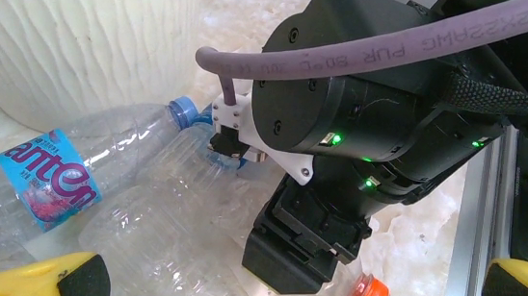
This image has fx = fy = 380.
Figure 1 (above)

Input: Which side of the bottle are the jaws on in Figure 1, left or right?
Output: right
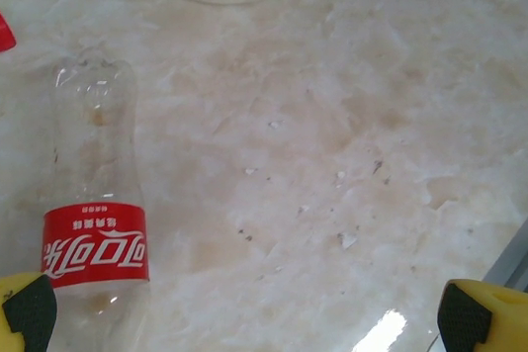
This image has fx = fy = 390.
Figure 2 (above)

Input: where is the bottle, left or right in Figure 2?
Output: left
